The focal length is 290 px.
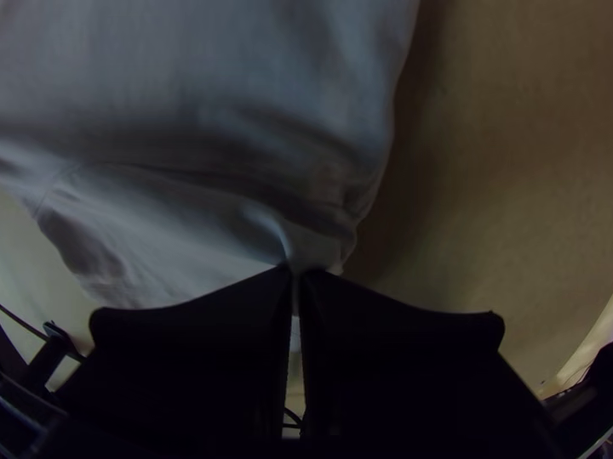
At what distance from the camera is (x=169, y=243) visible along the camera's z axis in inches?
5.47

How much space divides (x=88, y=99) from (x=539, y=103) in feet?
0.791

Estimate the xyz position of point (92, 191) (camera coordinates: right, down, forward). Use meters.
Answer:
(-0.113, -0.017, 0.124)

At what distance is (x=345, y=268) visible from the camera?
15.7 cm

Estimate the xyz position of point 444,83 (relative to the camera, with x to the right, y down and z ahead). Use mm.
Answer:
(64, -65, 111)

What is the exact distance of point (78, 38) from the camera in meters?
0.092

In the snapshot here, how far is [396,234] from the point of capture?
147 millimetres

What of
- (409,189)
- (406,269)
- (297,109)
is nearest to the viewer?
(297,109)

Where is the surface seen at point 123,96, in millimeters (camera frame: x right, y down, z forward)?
(-88, -61, 109)

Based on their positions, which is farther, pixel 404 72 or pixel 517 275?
pixel 517 275

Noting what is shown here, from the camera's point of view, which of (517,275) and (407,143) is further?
(517,275)

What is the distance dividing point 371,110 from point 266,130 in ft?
0.141

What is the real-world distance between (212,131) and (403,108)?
8.6 cm

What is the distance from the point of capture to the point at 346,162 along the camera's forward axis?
11.7cm

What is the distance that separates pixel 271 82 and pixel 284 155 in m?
0.031

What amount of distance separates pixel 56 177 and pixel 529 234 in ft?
0.957

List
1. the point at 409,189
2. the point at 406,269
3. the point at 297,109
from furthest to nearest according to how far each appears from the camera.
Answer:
the point at 406,269 > the point at 409,189 > the point at 297,109

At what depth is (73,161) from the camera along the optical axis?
4.88 inches

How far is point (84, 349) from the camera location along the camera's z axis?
0.231 metres

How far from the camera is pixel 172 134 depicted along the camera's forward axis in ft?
0.386

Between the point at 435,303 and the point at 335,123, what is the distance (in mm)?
128

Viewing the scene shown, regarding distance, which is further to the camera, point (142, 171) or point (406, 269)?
point (406, 269)

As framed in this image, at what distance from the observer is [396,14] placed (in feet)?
0.286
